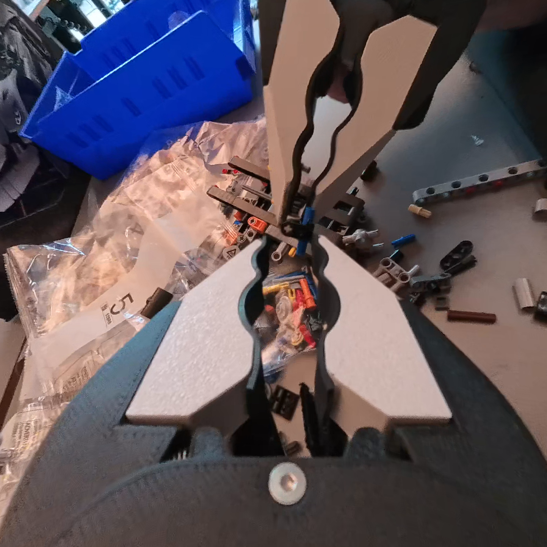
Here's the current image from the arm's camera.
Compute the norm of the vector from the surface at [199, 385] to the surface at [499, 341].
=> about 16.5 centimetres
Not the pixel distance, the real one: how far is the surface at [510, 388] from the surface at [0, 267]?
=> about 48.7 centimetres
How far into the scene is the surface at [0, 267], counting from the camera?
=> about 36.8 centimetres
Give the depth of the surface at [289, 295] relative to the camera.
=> about 20.8 centimetres
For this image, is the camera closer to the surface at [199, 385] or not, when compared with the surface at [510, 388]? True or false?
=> true
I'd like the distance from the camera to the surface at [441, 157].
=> about 22.4 centimetres
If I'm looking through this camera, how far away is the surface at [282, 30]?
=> about 13.1 centimetres
